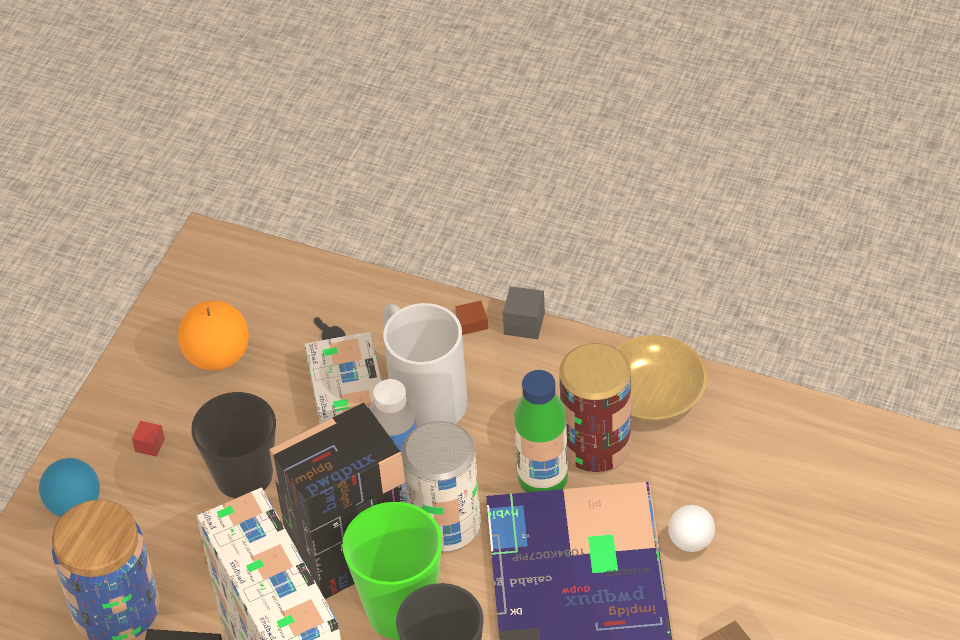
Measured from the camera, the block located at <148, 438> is 2.37 meters away.
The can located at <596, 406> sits 2.26 meters from the camera.
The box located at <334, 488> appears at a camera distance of 2.16 meters.
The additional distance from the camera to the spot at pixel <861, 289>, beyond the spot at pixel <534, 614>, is 1.15 meters.
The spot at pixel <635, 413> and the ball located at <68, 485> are 0.54 meters apart.
